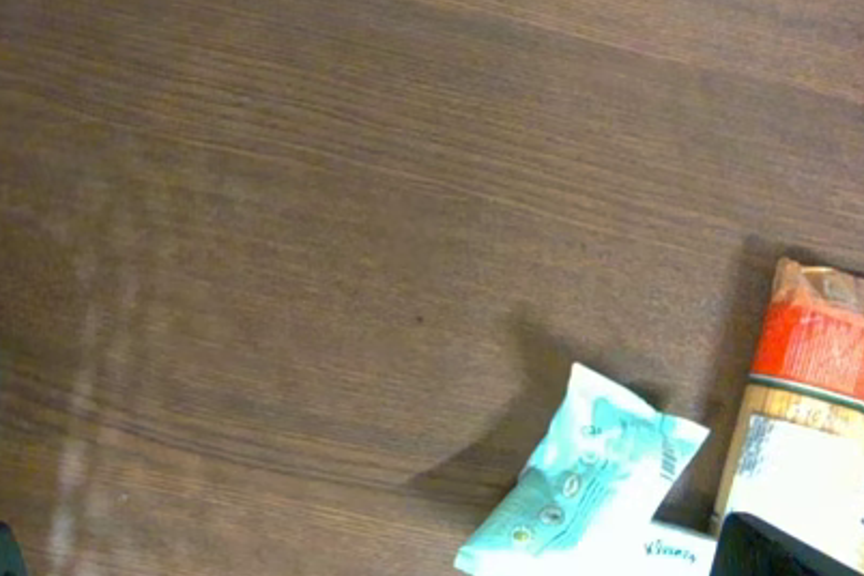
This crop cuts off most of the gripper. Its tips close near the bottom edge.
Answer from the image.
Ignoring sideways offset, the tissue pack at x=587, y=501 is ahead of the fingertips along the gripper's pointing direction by 19.3cm.
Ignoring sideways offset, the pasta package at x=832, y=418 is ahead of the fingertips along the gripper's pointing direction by 22.2cm.
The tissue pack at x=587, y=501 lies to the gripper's right.
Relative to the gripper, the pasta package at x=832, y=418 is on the right.
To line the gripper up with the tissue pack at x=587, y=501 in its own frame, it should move 10.4cm right and 16.0cm down.
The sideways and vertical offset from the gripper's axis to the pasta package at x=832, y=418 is 23.3cm right and 13.1cm down.
